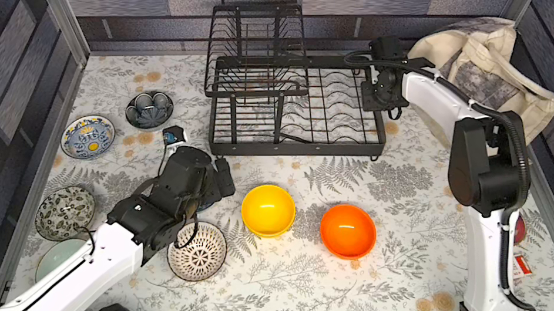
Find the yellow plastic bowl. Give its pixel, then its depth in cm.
(267, 210), 89.9 cm
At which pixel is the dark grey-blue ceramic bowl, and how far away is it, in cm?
(147, 109), 108.2 cm
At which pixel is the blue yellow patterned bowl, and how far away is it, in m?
(89, 136), 1.040 m
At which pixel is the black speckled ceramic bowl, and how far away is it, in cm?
(71, 210), 92.1 cm
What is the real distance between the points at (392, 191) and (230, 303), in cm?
42.6
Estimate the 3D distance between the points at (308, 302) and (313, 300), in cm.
1.0
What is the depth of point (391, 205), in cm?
94.3
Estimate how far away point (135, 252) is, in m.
0.536
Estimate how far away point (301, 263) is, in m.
0.861
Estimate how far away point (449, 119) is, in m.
0.652
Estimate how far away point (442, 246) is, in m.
0.887
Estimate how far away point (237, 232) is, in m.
0.901
